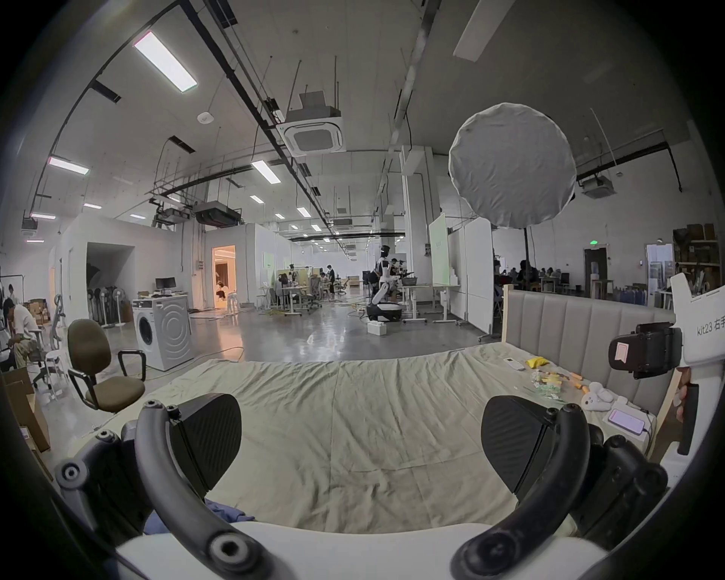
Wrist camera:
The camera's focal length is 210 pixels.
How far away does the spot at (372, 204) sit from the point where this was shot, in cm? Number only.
812.0

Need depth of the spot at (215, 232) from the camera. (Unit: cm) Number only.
644.5

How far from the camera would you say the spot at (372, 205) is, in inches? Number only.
320.3

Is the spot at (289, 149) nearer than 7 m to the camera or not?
Yes.

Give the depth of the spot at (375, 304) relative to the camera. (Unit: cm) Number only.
440.0

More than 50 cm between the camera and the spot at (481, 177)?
Yes.

